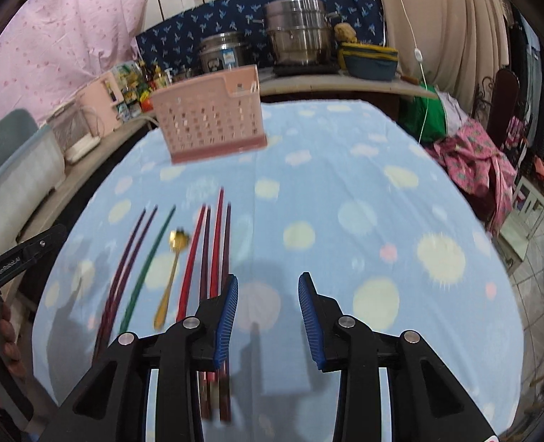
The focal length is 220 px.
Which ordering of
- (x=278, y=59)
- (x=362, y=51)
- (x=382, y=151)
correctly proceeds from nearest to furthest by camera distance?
(x=382, y=151)
(x=362, y=51)
(x=278, y=59)

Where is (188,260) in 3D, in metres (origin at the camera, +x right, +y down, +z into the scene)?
(-0.091, 0.043, 0.225)

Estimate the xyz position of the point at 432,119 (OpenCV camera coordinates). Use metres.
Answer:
(0.671, -0.429, 0.673)

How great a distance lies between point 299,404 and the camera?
119 millimetres

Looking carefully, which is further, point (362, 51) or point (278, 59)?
point (278, 59)

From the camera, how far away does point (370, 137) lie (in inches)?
14.19

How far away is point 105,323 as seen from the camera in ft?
0.57

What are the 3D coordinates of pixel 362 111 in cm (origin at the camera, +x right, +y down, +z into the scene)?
(22.5, -27.1, 46.9)

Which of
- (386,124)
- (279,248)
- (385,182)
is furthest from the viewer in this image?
(386,124)

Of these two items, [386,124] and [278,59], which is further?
[278,59]

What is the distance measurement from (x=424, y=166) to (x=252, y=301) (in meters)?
0.33

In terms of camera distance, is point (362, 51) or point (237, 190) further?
point (362, 51)

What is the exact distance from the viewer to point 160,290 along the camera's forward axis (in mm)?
202

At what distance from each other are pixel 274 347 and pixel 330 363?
0.11 m

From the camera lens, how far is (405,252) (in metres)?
0.19

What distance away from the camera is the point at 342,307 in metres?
0.17

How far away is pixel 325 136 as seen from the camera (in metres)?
0.38

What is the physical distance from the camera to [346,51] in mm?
630

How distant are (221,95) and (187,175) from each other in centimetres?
14.3

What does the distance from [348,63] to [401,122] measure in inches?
13.46

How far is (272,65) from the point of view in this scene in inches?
41.83

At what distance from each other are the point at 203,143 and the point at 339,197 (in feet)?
0.82

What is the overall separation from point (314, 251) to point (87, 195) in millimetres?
551
